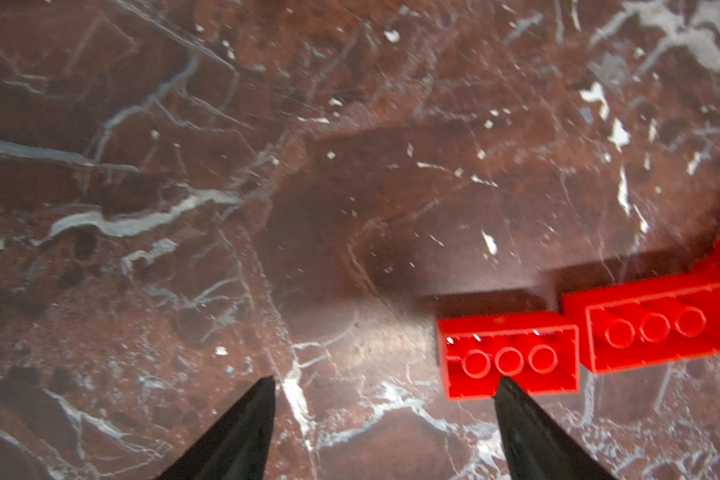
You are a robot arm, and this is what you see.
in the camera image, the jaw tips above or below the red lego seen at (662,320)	below
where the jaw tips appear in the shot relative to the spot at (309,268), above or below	below
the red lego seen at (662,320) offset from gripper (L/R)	133 mm right
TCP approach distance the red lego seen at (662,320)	35 mm
